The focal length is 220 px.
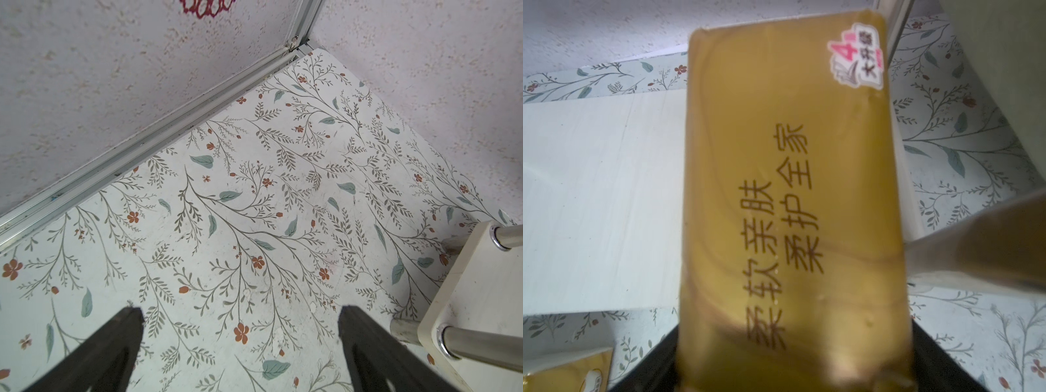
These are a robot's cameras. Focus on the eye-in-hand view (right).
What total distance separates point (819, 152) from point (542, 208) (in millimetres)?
272

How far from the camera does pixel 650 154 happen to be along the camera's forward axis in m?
0.219

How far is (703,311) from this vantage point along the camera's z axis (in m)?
0.063

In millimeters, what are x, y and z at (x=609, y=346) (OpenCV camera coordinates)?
(-173, 139, 229)

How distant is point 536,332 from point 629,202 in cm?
17.6

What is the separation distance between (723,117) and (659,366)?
0.071 metres

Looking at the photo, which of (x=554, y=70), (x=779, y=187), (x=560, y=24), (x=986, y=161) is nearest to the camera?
(x=779, y=187)

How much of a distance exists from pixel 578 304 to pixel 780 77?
21.9cm

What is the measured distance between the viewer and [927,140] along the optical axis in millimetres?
261

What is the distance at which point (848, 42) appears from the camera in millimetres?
76

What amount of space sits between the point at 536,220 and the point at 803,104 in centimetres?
26.8

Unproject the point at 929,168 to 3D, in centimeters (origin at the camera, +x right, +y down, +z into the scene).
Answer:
(17.2, -3.0, 24.9)

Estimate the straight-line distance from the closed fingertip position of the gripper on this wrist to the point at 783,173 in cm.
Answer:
6.3

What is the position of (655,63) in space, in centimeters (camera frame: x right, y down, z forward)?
(-20.6, -19.9, 36.0)

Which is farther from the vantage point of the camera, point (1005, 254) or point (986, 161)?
point (986, 161)

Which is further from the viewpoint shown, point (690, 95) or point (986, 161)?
point (986, 161)

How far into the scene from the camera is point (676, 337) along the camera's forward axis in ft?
0.240

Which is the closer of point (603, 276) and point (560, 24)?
point (603, 276)

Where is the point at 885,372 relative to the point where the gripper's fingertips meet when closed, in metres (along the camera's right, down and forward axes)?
(0.021, -0.006, -0.039)

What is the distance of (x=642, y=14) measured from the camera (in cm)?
34.6

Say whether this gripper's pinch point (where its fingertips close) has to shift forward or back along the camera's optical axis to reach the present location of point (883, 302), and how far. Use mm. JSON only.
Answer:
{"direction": "back", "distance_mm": 36}

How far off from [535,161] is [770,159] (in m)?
0.293

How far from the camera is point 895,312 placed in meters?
0.061

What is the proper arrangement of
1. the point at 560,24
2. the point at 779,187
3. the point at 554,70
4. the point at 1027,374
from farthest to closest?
the point at 554,70 → the point at 560,24 → the point at 1027,374 → the point at 779,187

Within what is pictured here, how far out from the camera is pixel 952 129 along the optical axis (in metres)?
0.262

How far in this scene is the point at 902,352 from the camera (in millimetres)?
61

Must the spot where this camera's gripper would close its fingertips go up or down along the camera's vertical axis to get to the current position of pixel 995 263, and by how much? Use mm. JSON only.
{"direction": "up", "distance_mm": 27}
